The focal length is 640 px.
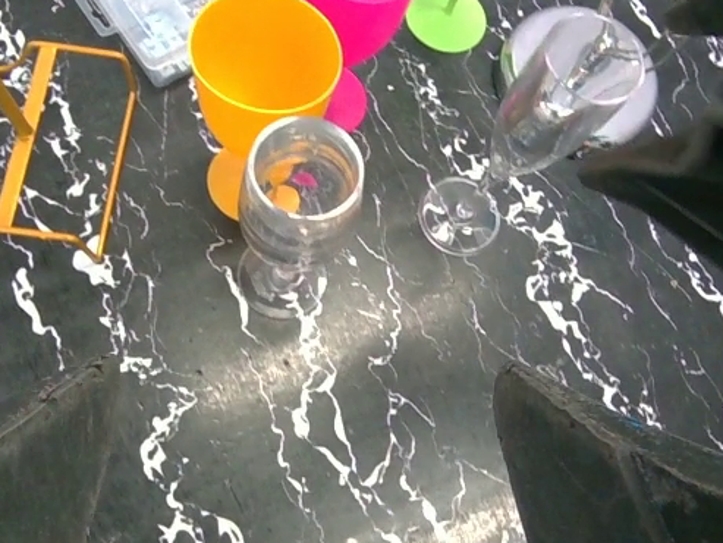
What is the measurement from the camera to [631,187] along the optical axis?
22.9 cm

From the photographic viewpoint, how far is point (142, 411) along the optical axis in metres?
0.436

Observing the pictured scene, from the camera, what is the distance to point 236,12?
36.8 cm

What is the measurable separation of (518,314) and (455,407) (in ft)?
0.303

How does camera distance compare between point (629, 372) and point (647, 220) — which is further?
point (647, 220)

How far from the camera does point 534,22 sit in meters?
0.581

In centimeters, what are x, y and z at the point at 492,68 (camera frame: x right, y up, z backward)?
(11.5, 18.1, -58.2)

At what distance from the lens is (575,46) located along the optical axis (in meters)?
0.331

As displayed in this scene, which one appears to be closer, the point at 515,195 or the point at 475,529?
the point at 475,529

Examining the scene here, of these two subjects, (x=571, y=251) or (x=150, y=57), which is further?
(x=571, y=251)

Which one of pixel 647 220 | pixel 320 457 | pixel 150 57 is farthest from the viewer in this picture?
pixel 647 220

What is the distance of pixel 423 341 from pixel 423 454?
84 millimetres

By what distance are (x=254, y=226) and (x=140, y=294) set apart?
172 mm

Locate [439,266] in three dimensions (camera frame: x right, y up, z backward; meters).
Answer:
(0.061, 0.004, -0.513)

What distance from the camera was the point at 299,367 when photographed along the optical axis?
18.37 inches

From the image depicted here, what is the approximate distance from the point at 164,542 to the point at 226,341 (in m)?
0.144

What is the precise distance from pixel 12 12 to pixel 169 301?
28.4cm

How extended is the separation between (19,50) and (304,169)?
316 mm

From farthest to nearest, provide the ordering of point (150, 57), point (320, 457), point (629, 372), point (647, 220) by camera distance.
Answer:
point (647, 220)
point (629, 372)
point (150, 57)
point (320, 457)

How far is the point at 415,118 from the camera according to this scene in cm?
55.2

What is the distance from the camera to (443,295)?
1.660ft

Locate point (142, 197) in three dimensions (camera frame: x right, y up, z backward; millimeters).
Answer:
(-170, 58, -484)

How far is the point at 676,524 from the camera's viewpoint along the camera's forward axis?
0.078m
